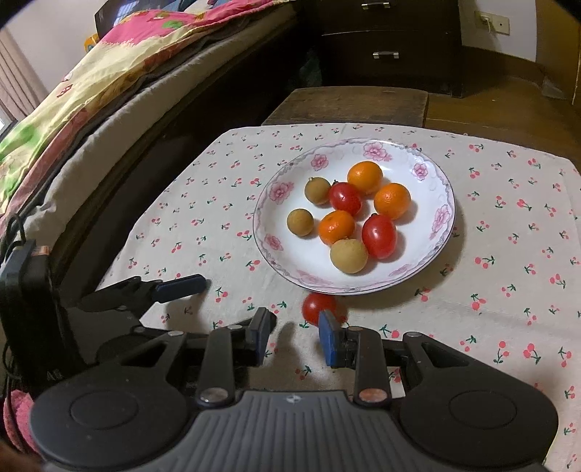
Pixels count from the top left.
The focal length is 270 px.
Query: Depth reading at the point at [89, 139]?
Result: Approximately 29.9 cm.
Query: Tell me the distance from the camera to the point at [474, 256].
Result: Estimated at 19.9 cm.
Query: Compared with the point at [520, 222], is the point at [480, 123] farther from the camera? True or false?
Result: True
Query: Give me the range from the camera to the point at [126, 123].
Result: About 34.2 cm from the camera.
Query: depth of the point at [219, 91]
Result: Roughly 51.3 cm from the viewpoint.
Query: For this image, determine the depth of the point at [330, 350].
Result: About 10.0 cm.
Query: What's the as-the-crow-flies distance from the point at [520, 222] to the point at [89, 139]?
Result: The distance is about 56.2 cm.
